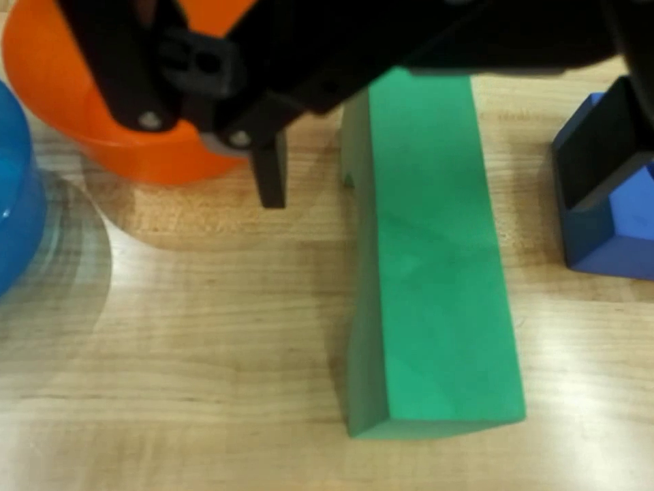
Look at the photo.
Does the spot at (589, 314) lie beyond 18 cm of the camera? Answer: yes
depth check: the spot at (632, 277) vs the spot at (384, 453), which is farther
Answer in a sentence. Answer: The spot at (632, 277) is farther.
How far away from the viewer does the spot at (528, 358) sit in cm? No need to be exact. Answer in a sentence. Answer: Its depth is about 25 cm.
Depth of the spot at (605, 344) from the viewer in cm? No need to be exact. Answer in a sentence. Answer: The spot at (605, 344) sits about 26 cm away.
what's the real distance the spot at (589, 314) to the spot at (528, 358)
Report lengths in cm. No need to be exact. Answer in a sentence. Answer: They're about 4 cm apart.
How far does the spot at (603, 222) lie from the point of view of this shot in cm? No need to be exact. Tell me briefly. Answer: Somewhere near 25 cm.
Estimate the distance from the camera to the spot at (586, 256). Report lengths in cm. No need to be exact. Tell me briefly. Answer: Somewhere near 26 cm.
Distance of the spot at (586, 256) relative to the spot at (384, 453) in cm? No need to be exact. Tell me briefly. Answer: Close to 14 cm.
